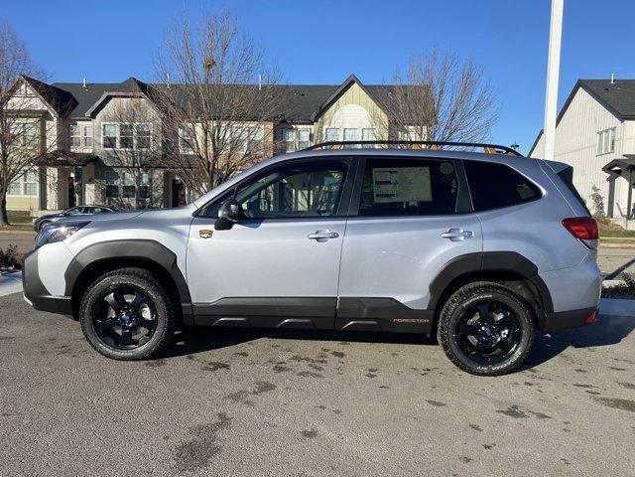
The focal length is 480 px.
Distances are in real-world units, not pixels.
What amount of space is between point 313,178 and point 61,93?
3356 centimetres

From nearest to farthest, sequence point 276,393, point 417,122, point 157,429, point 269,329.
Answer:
1. point 157,429
2. point 276,393
3. point 269,329
4. point 417,122

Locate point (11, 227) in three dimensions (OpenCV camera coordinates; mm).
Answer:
(-15471, -577, 24203)

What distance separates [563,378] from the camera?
4148 mm

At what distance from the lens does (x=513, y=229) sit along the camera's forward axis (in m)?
3.99

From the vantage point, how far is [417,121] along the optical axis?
20688 millimetres

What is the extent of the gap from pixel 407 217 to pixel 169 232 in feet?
6.69

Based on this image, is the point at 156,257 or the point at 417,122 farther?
the point at 417,122

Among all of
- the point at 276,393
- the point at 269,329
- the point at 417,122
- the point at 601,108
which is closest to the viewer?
the point at 276,393

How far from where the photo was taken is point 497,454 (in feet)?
9.52

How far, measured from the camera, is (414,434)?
10.2 ft

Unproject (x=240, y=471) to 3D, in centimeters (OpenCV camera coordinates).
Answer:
(-43, 130, 268)

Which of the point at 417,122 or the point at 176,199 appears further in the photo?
the point at 176,199

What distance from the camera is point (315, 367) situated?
4250 mm

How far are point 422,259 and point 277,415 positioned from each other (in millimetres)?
1697

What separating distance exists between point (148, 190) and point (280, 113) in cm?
1323

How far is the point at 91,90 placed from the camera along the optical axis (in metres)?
34.3

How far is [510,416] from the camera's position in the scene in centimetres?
340

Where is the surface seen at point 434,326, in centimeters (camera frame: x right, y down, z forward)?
(106, 80, 434)

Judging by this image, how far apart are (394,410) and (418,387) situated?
0.51m

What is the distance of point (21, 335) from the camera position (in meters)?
4.96

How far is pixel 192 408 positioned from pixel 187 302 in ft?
3.35

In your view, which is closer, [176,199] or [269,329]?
[269,329]
